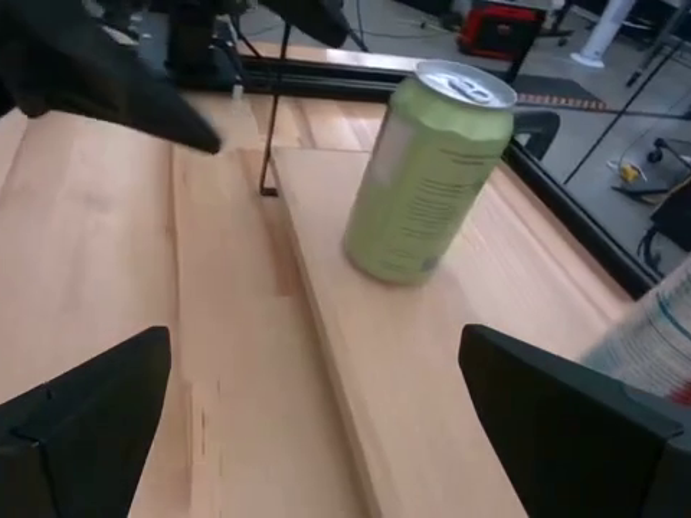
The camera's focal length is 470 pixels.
How long is the green can at pixel [425, 173], measured along its longest visible side in m? Answer in JSON. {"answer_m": 0.129}
How wide must the gripper open to fit around the green can at pixel [425, 173] in m? Answer in JSON. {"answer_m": 0.060}
So how far away from us is the green can at pixel [425, 173] in this picture in m? Answer in JSON. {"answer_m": 0.238}
